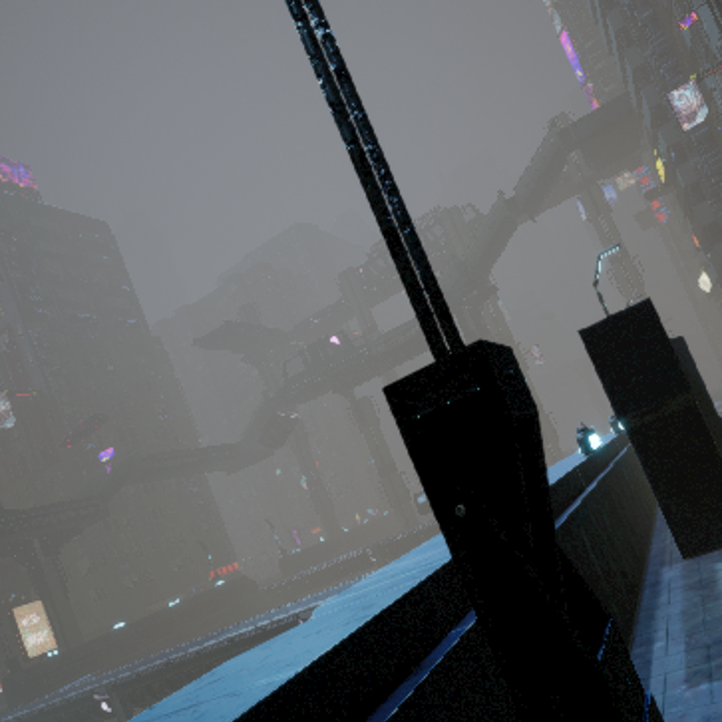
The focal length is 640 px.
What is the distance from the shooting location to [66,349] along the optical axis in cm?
7356

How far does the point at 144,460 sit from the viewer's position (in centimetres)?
5999

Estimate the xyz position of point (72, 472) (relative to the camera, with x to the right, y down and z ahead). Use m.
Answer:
(-27.44, 11.38, 65.30)

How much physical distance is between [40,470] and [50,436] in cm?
376

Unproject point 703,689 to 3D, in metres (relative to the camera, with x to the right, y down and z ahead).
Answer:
(2.95, 2.84, 4.86)

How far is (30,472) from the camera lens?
68053 mm

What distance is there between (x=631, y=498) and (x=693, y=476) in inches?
108

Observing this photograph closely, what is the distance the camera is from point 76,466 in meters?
65.3

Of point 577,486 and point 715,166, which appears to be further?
point 715,166

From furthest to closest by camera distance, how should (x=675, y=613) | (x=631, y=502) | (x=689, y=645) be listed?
(x=631, y=502) > (x=675, y=613) > (x=689, y=645)

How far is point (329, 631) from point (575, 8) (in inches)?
3653

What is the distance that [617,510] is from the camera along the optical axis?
9.58 meters

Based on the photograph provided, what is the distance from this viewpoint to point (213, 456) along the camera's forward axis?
67.7m

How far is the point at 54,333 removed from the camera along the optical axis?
7346 cm

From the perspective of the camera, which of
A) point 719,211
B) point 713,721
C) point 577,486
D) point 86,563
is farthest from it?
point 86,563

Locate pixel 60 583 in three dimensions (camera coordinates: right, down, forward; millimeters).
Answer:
(-22473, 17344, 50287)

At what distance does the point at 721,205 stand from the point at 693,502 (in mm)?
38603

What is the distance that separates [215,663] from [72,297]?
59.9 m

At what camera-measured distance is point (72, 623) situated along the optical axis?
162 feet

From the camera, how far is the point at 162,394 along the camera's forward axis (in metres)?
79.6

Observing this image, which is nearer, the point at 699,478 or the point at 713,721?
the point at 713,721

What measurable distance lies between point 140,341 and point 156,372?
167 inches

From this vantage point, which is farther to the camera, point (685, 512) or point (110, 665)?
point (110, 665)
